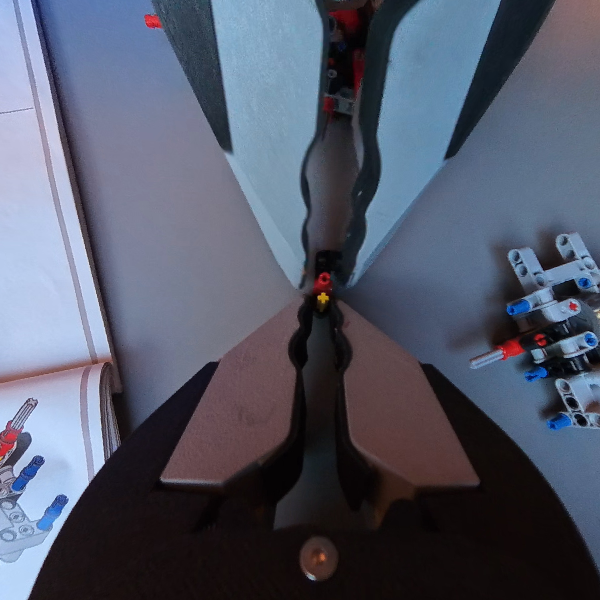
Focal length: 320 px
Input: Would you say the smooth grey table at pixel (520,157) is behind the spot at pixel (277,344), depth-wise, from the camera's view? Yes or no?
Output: yes
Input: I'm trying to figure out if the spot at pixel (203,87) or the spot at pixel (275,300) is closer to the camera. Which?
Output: the spot at pixel (203,87)
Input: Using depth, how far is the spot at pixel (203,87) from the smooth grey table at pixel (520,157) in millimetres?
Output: 194 millimeters
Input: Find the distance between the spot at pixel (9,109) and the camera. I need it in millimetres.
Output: 170 millimeters
